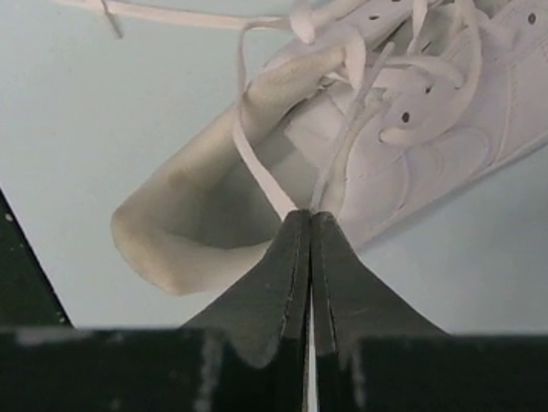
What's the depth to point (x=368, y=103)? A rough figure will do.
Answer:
8 in.
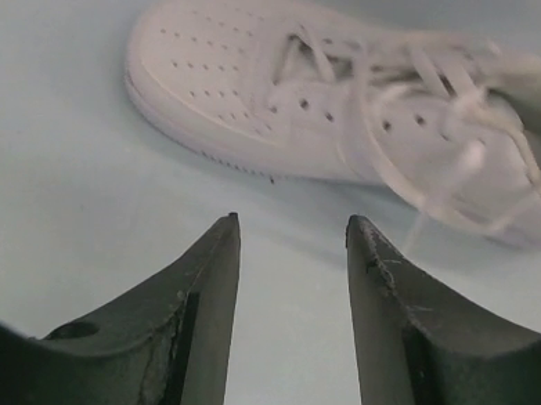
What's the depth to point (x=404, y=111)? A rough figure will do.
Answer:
9 in.
